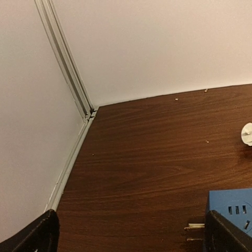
How far apart are the jaw tips and the blue adapter at 243,215? Give it in metres. Answer in JSON.
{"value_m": 0.092}
